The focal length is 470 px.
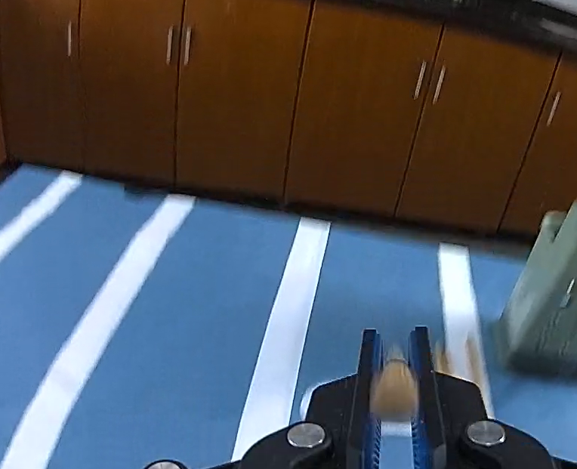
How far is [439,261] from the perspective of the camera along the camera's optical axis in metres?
0.41

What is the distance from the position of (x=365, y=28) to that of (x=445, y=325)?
109.3 cm

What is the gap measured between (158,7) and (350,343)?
1.26m

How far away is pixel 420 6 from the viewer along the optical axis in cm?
115.5

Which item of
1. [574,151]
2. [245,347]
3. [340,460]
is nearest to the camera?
[340,460]

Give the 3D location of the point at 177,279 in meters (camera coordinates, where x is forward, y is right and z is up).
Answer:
(0.356, -0.087, -0.034)

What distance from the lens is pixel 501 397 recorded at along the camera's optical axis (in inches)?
11.16

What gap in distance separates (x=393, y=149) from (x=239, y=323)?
3.904 ft

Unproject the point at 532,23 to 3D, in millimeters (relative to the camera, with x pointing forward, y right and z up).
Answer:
(1300, 789, 727)

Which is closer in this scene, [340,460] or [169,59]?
[340,460]

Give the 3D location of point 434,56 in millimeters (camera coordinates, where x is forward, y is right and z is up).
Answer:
(1228, 404, 518)

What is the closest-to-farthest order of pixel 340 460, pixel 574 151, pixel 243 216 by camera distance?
pixel 340 460 < pixel 243 216 < pixel 574 151

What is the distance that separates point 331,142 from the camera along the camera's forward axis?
142.9cm

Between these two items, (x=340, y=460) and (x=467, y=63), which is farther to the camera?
(x=467, y=63)

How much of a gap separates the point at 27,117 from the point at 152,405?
1.61 meters

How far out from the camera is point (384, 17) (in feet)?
3.90

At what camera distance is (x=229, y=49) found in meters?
1.29

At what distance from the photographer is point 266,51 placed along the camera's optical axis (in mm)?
1289

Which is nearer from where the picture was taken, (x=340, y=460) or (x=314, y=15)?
(x=340, y=460)

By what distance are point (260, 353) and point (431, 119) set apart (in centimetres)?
120.5

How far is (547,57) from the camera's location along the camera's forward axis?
1.17 m

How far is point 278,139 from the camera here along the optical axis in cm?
144.2

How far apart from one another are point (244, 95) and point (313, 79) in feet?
0.71
